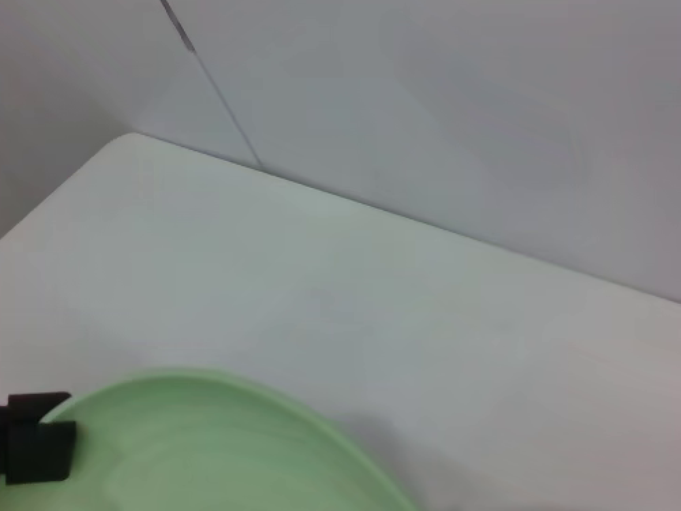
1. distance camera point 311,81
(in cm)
49.6 cm, roughly.
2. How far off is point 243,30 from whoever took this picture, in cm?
Roughly 50.5 cm.
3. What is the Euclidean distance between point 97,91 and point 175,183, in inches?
My estimate is 5.8 in.
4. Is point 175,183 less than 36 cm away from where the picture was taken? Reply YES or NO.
NO
